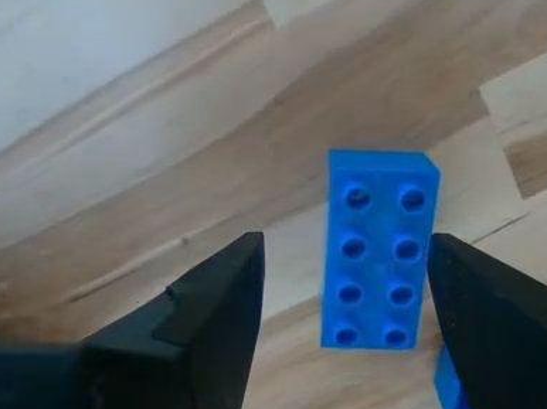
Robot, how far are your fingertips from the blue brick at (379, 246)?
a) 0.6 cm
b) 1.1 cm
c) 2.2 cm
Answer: c) 2.2 cm
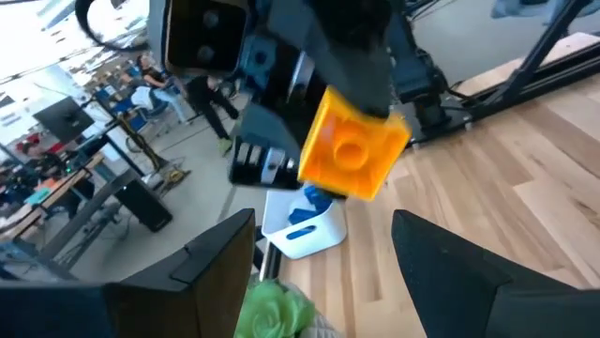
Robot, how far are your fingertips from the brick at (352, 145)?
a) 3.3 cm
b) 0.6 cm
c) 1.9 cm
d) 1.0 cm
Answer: a) 3.3 cm
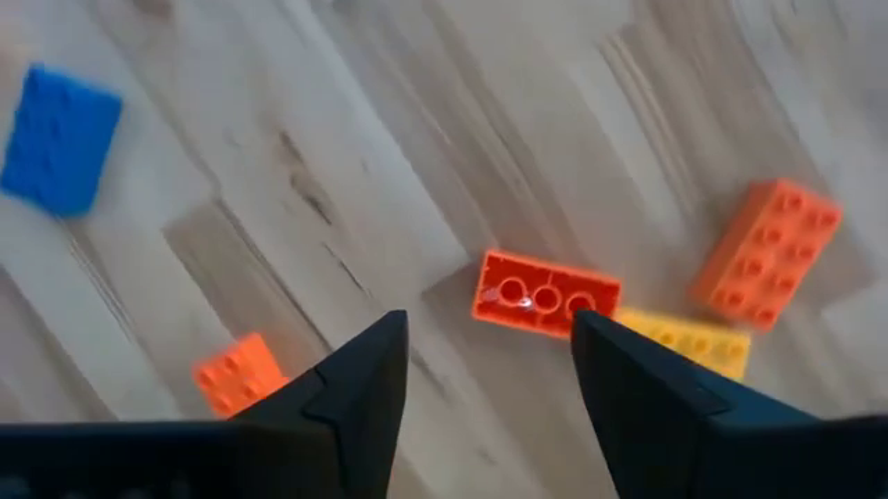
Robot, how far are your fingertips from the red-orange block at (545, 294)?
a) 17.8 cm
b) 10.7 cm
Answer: b) 10.7 cm
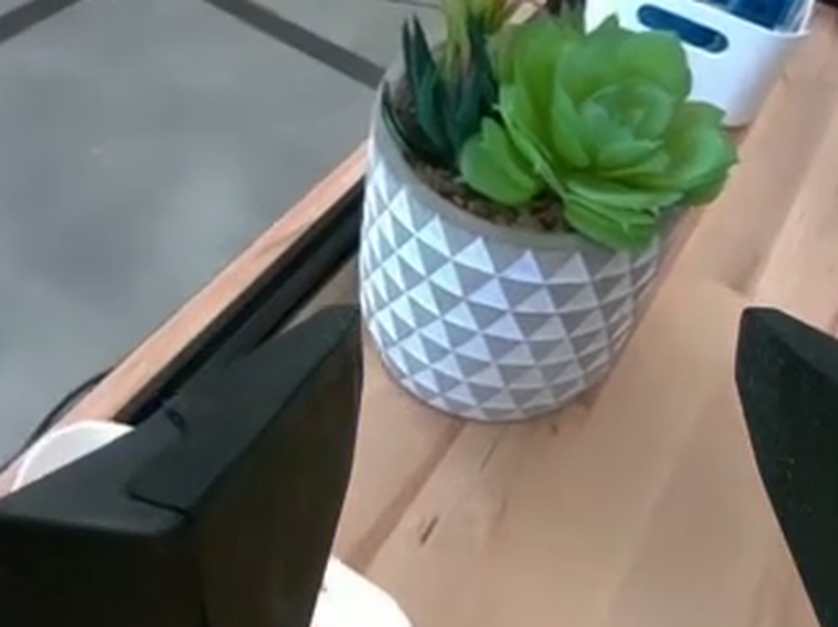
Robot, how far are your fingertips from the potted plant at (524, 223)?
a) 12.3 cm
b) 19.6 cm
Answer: b) 19.6 cm
